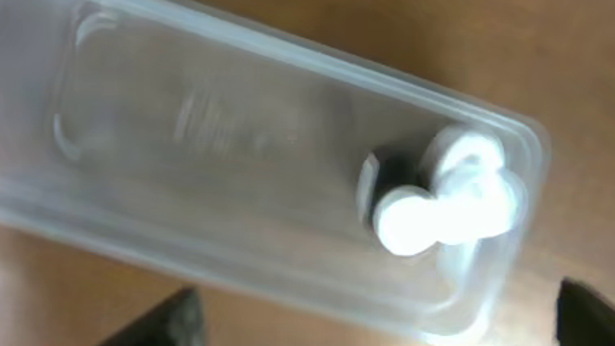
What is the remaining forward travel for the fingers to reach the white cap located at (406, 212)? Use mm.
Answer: about 126 mm
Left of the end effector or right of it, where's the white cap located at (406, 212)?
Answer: right
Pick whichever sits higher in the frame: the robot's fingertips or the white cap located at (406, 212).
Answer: the white cap located at (406, 212)
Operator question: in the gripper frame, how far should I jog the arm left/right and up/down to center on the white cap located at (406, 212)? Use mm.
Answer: right 21 mm, down 58 mm
